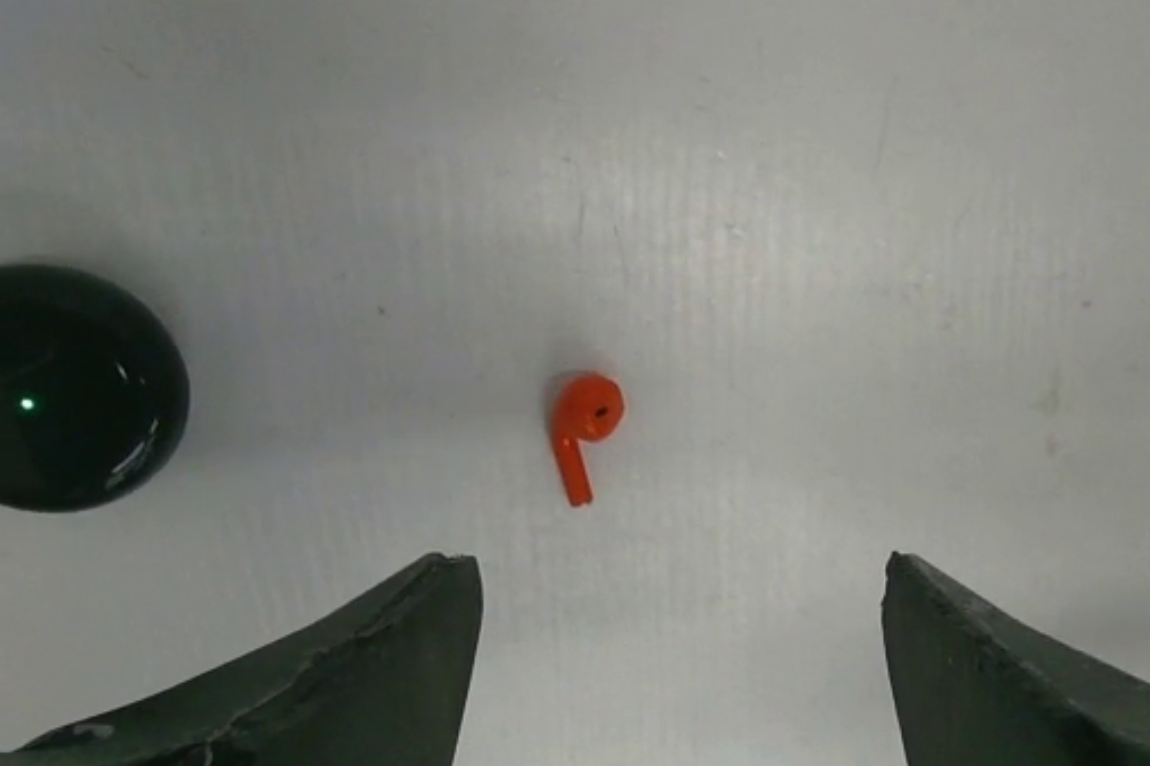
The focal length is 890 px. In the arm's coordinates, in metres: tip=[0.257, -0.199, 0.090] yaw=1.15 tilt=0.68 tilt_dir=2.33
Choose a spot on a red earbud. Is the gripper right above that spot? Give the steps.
Red earbud: at (588, 414)
Going straight down, the gripper lands at: (592, 463)
Gap right in the image ≈ -0.002 m
Gap up in the image ≈ 0.015 m
Image right, in the arm's axes = (cos(yaw), sin(yaw)) = (cos(1.15), sin(1.15)) = (0.408, 0.913)
Image up, in the arm's axes = (-sin(yaw), cos(yaw)) = (-0.913, 0.408)
Move = gap right × image right + gap up × image up = -0.002 × (0.408, 0.913) + 0.015 × (-0.913, 0.408) = (-0.015, 0.004) m
New position = tip + move = (0.257, -0.199) + (-0.015, 0.004) = (0.242, -0.195) m
Distance to move = √((-0.015)² + 0.004²) = 0.016 m
Lined up (within 0.02 m)? 0.016 < 0.02, so yes
